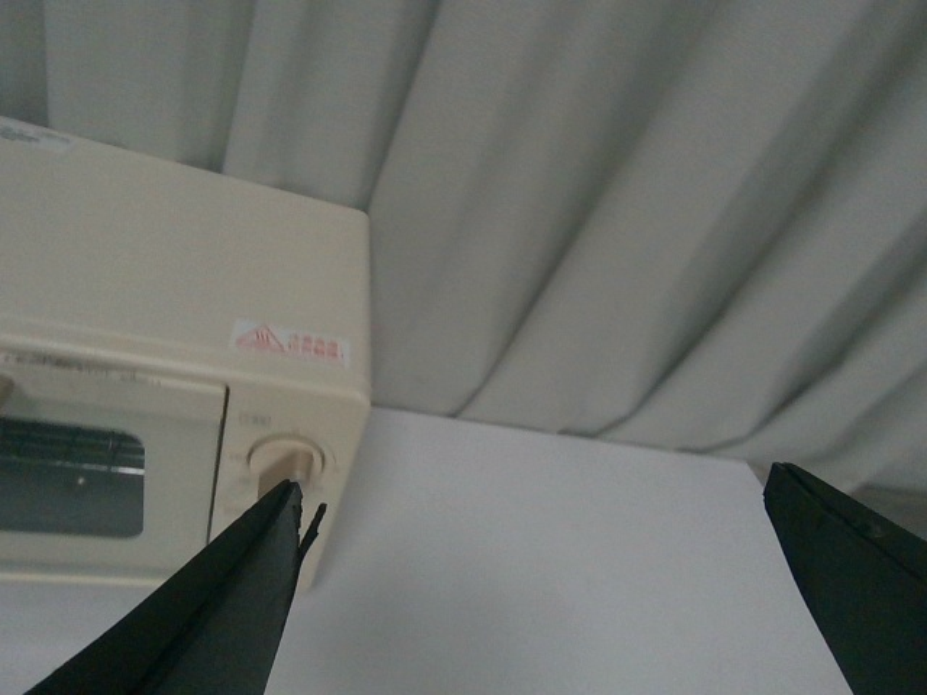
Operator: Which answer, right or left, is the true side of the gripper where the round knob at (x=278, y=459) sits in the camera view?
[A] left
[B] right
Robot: A
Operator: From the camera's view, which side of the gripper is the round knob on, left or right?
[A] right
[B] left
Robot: B
